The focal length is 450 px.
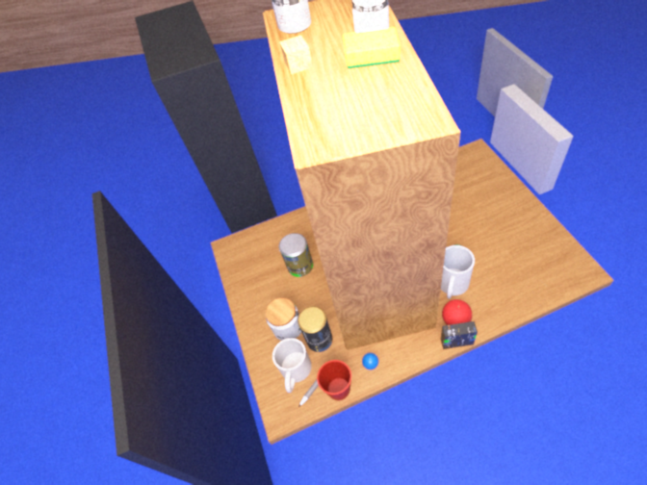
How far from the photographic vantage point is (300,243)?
46.03 inches

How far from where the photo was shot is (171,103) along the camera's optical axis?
1747 mm

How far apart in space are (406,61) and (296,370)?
679mm

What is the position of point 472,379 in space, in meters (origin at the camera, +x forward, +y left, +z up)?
(1.761, -0.597, -0.551)

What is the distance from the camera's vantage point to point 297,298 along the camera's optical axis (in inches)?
47.33

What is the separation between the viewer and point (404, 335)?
1.09 meters

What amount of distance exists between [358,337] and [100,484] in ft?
4.46

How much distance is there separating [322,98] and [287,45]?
0.366ft

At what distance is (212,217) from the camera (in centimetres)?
248.2

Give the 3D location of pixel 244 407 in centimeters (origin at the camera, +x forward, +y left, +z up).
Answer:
(170.4, 29.5, -61.8)

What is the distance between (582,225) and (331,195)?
1910mm

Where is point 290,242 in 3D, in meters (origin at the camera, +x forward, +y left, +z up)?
(1.178, 0.085, 0.001)

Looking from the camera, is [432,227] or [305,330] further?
[305,330]

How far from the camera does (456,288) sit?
1.11 meters

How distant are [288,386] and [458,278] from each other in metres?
0.47

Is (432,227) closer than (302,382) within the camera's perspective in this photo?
Yes

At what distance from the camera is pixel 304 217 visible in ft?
4.47

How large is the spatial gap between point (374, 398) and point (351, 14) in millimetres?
1427

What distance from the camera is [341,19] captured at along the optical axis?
80.9 cm

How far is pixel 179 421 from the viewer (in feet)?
3.30
